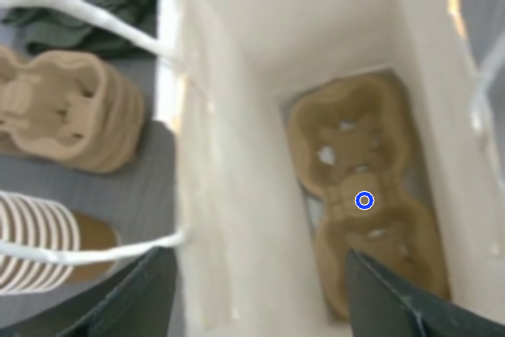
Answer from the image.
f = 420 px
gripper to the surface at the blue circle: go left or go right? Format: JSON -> {"answer": "right"}
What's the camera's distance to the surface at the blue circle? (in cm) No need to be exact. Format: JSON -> {"answer_cm": 36}
